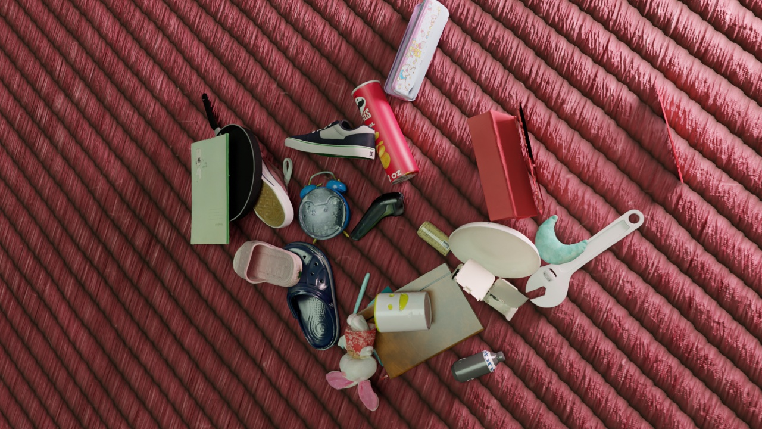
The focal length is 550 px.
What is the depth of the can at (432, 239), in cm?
116.7
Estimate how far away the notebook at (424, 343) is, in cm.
118.5
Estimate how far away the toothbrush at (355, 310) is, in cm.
122.4
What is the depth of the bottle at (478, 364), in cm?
112.7
